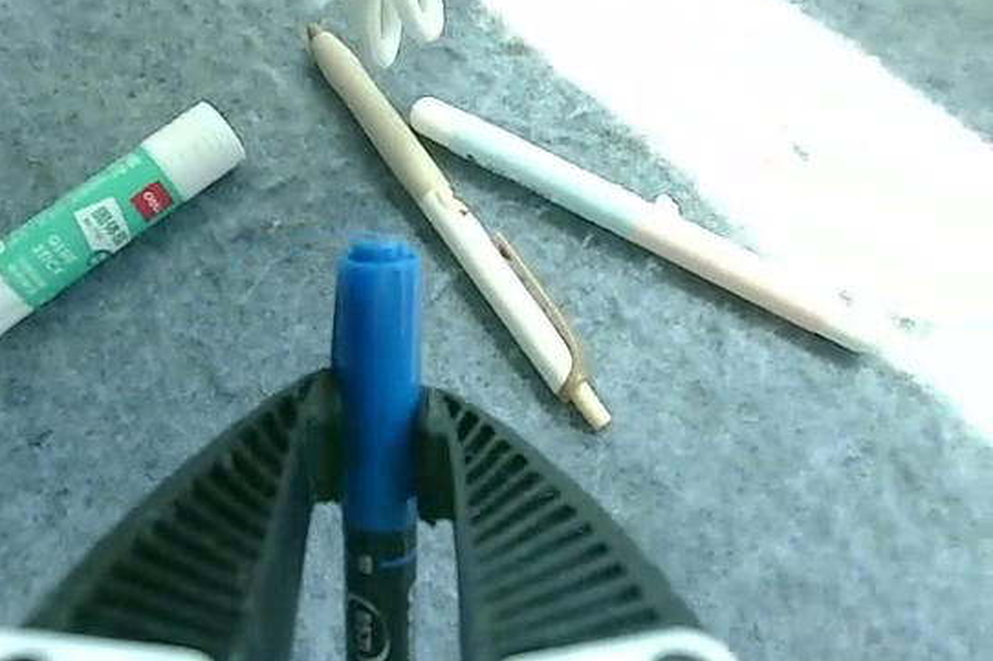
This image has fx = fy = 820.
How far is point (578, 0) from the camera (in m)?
0.266
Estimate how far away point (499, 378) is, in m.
0.217
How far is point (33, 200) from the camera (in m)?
0.230
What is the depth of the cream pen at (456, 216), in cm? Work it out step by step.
Physical span ≈ 13.9 cm
Opposite edges: (320, 28), (606, 422)
Span in the image = √((606 − 320)² + (422 − 28)²) = 487 px
Distance = focal length × physical span / span in the image = 820 × 13.9 / 487 = 23.4 cm
